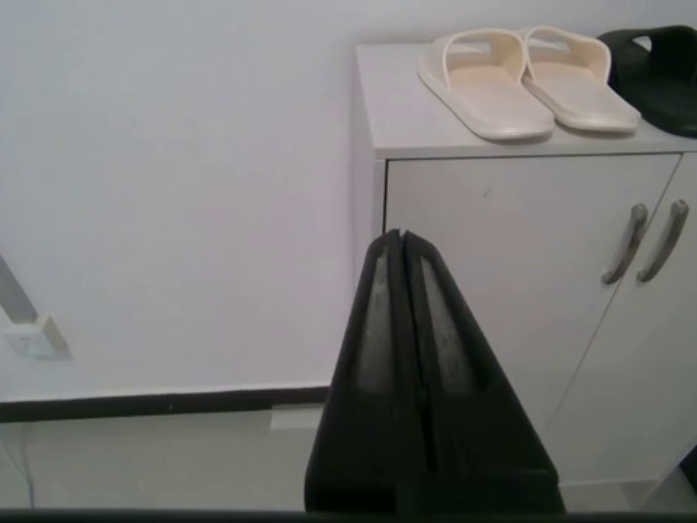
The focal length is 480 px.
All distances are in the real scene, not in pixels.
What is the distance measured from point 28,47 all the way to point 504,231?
0.607 meters

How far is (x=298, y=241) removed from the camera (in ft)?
2.623

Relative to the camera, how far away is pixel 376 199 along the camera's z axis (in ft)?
1.314

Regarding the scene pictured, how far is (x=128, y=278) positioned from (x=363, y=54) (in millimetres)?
550

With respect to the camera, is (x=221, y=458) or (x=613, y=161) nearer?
(x=613, y=161)

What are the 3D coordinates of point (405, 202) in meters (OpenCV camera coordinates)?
(0.049, -0.051, 0.407)

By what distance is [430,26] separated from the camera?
2.010 feet

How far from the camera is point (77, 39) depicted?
1.928ft

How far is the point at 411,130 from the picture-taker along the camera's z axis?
0.395 m

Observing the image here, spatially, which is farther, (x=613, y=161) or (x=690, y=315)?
(x=690, y=315)

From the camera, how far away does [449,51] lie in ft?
1.531

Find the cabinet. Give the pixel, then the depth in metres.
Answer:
(510, 276), 0.481 metres

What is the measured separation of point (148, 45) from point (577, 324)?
623 mm

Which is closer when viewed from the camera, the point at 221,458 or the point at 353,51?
the point at 353,51

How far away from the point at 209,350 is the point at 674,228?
816mm

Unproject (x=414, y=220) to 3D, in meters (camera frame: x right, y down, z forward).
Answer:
(0.059, -0.037, 0.421)

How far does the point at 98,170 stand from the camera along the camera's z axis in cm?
69.7

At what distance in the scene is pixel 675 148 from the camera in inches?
15.80
